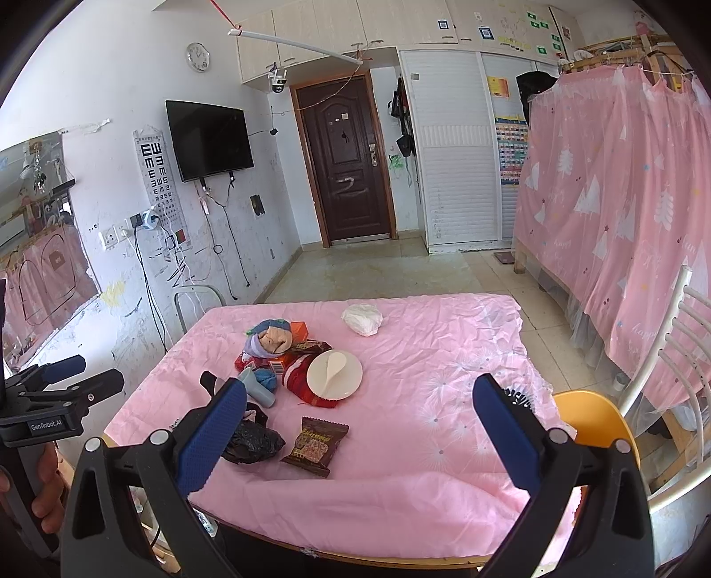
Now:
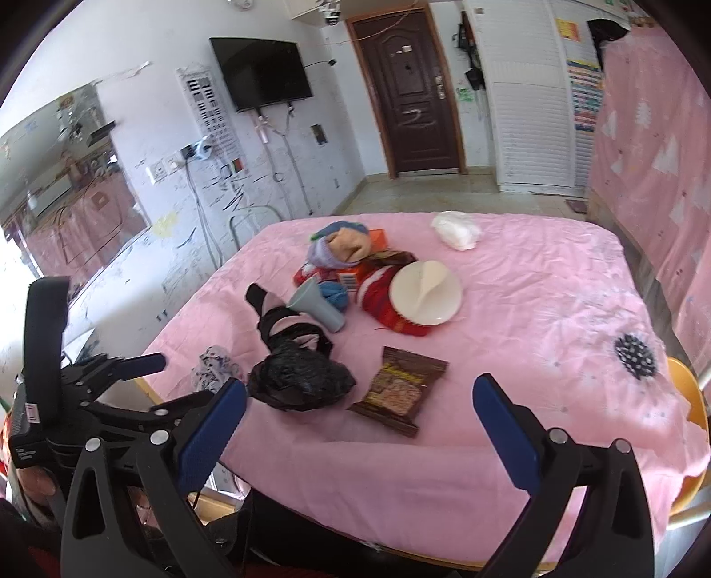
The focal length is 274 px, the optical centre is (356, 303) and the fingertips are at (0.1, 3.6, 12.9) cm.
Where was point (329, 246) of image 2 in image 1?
[261, 342]
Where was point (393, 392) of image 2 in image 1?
[309, 448]
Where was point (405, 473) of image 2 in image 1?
[320, 497]
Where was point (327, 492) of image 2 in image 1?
[271, 514]
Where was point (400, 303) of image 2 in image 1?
[313, 385]
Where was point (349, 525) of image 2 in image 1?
[290, 536]
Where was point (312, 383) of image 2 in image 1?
[254, 443]
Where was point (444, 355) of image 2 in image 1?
[347, 420]
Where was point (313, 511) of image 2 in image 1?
[264, 529]
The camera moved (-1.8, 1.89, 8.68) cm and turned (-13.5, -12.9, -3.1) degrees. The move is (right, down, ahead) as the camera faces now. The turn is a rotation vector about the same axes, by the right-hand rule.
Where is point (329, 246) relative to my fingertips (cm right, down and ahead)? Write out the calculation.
Match in image 1: (261, 342)
Lens distortion: too large to triangulate
Depth by eye: about 25.6 cm
Right of the camera = (x - centre x) * depth / focal length = (329 - 356) * 25.6 / 274 = -2.5 cm
Down from the camera = (y - centre y) * depth / focal length = (246 - 303) * 25.6 / 274 = -5.3 cm
Offset = (right, down, depth) - fingertips = (-2.5, -5.3, 25.6) - (0.1, 3.6, 12.9) = (-2.6, -8.9, 12.7) cm
Between the fingers? no
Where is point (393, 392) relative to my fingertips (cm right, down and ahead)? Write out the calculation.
Match in image 1: (309, 448)
Lens distortion: too large to triangulate
Depth by eye: about 16.8 cm
Right of the camera: about 2.3 cm
Down from the camera: about 5.8 cm
Offset = (right, down, depth) - fingertips = (2.3, 5.8, 16.8) - (0.1, 3.6, 12.9) = (2.2, 2.2, 3.9) cm
Between the fingers? no
